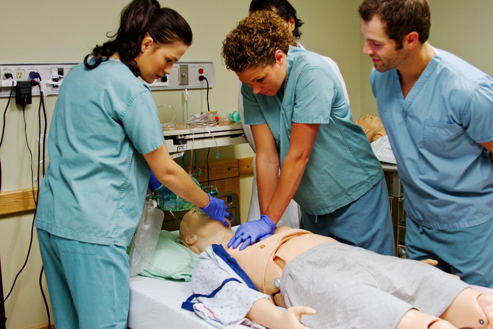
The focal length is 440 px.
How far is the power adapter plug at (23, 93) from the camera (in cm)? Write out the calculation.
Edges: (23, 81), (23, 106)
True size ≈ 12.9 cm
Size in pixels = 106 − 81 = 25 px
Depth = focal length × true size ÷ size in pixels = 440 × 12.9 ÷ 25 = 227.0 cm
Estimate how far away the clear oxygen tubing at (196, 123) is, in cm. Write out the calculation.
Edges: (162, 129), (216, 112)
True size ≈ 32.3 cm
Size in pixels = √((216 − 162)² + (129 − 112)²) = 57 px
Depth = focal length × true size ÷ size in pixels = 440 × 32.3 ÷ 57 = 249.3 cm
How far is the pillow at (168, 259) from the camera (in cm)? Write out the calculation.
Edges: (178, 230), (162, 278)
True size ≈ 20.3 cm
Size in pixels = √((178 − 162)² + (278 − 230)²) = 51 px
Depth = focal length × true size ÷ size in pixels = 440 × 20.3 ÷ 51 = 175.1 cm
